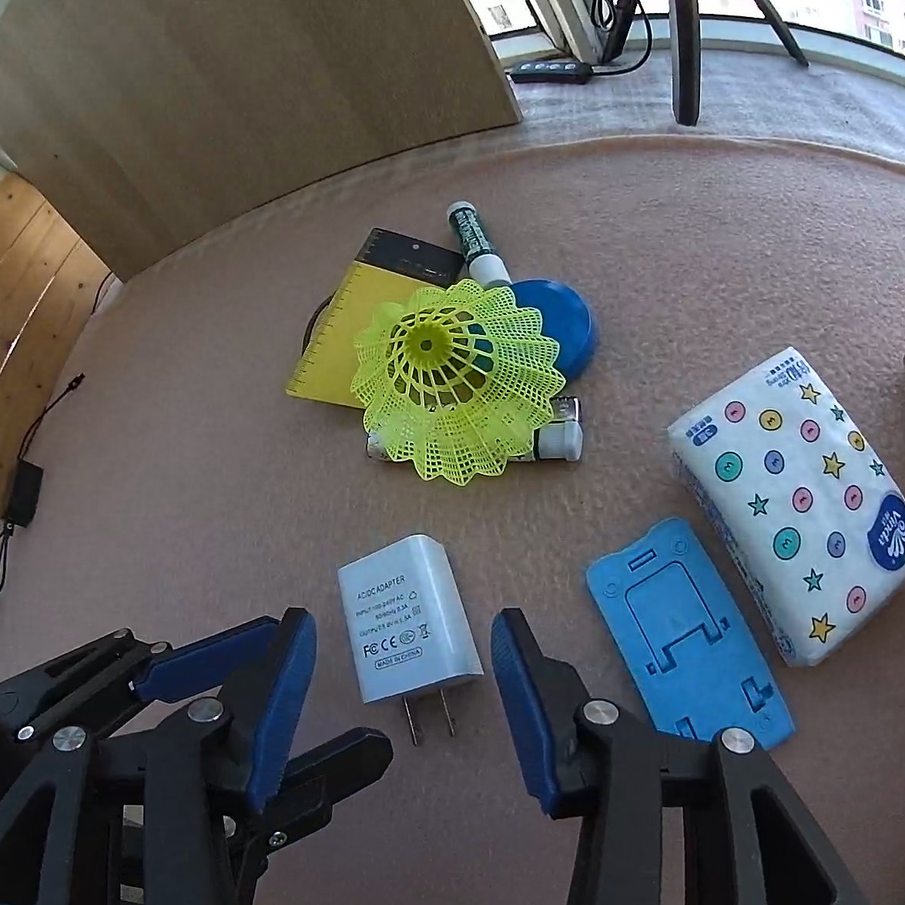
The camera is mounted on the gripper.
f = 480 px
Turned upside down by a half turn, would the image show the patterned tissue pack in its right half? No
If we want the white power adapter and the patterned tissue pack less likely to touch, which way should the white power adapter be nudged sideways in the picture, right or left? Left
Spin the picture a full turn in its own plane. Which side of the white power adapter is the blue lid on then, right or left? Right
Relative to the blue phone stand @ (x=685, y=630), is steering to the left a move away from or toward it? Away from
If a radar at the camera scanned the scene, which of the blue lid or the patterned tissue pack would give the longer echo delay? The blue lid
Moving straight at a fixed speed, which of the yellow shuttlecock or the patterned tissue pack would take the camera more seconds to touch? The yellow shuttlecock
